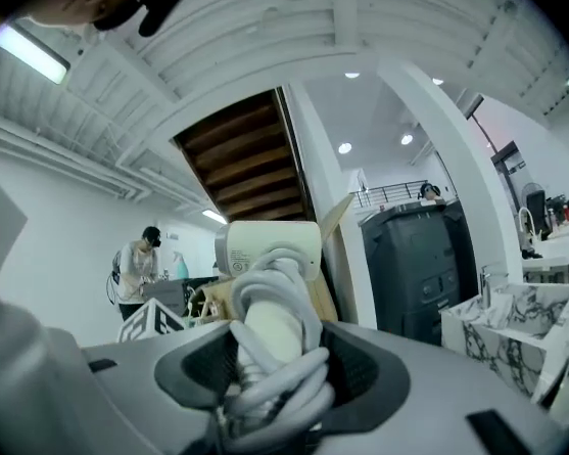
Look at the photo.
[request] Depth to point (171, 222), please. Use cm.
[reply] 270.6 centimeters
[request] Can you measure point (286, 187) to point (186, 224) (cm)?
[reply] 247.1 centimeters
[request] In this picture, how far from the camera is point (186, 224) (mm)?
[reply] 3137 millimeters
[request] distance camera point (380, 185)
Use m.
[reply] 6.385 meters
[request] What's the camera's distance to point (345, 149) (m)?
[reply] 5.348 meters
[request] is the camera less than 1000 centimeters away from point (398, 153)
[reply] yes
